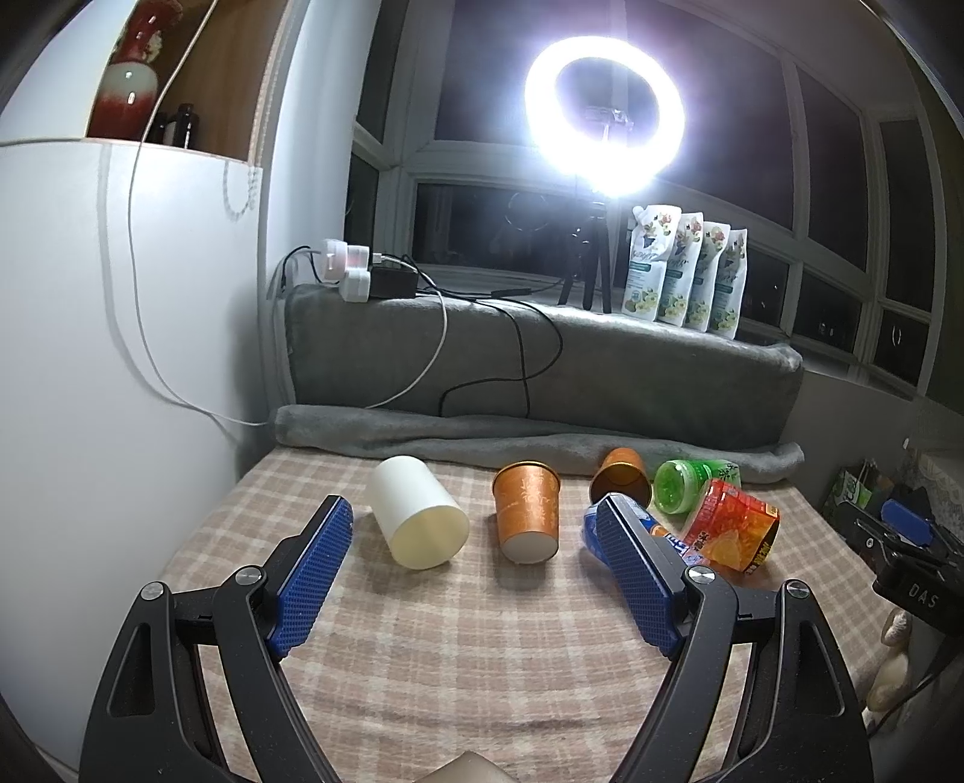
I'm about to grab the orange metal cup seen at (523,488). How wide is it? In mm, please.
58
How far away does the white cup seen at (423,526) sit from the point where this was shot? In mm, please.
288
